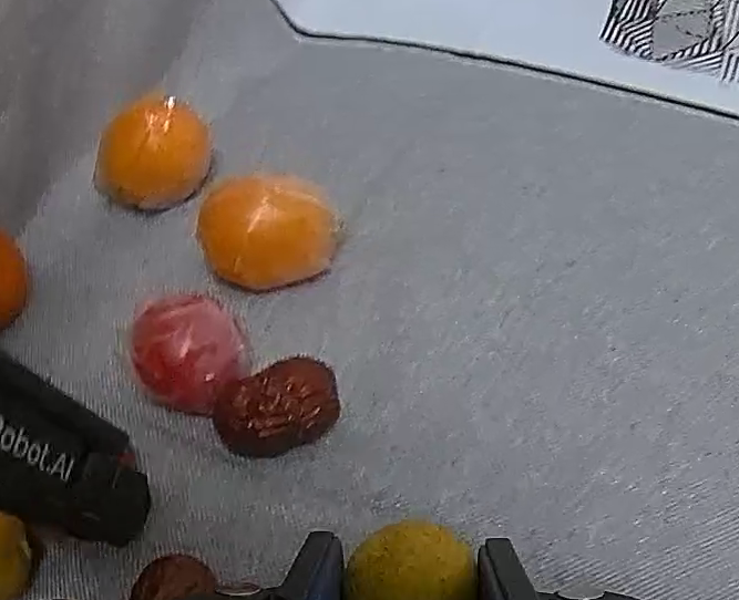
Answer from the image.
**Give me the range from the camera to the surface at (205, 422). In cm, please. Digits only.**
22.2

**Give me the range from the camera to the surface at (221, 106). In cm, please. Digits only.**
33.3

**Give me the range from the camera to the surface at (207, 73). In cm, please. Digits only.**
34.0

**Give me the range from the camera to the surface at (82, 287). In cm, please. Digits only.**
26.9

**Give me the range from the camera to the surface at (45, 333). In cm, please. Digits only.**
25.5

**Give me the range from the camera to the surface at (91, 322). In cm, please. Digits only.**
25.6

